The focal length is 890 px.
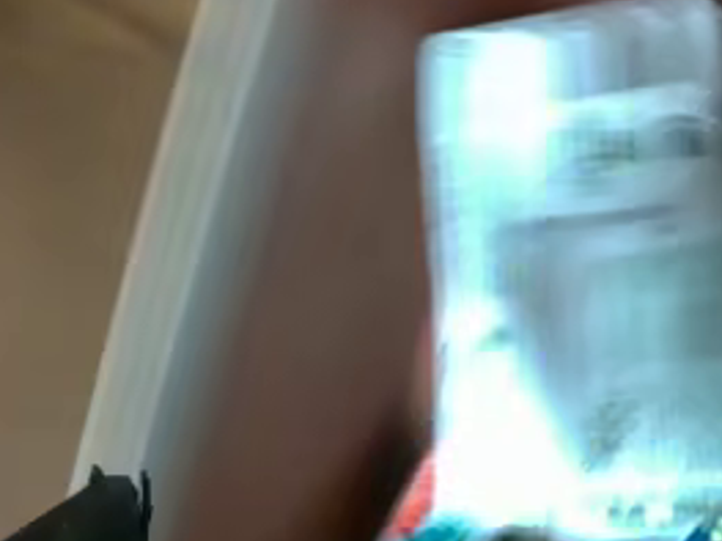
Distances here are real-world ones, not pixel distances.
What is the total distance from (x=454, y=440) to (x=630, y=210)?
0.043 metres

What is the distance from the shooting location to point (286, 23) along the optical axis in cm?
12.0

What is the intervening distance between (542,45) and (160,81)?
130 mm

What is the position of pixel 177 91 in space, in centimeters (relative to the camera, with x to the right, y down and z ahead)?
(-4.7, -4.6, 23.5)

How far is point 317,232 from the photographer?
14.1 centimetres

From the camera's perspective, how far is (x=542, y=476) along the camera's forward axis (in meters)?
0.129

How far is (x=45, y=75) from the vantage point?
259mm

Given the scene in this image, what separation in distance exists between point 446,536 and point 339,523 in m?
0.021

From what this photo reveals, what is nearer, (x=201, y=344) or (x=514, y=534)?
(x=201, y=344)

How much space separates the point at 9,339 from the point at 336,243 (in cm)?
14.9

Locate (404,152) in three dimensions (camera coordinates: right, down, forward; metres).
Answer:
(0.008, -0.021, 0.155)

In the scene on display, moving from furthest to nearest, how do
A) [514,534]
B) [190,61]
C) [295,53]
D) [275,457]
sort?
[190,61] > [514,534] > [275,457] > [295,53]

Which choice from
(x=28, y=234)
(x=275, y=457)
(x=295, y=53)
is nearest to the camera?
(x=295, y=53)

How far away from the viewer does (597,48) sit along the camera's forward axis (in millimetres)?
134

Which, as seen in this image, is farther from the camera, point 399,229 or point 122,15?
point 122,15

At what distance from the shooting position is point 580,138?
133 millimetres

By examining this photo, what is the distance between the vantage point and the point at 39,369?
10.01 inches

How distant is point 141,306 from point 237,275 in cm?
11.5

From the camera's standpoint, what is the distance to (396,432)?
0.603ft

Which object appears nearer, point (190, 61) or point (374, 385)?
point (374, 385)

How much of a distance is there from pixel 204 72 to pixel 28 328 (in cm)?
8.8

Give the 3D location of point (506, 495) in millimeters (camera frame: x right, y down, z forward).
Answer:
(22, 33, 131)

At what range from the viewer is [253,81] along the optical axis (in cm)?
11.8
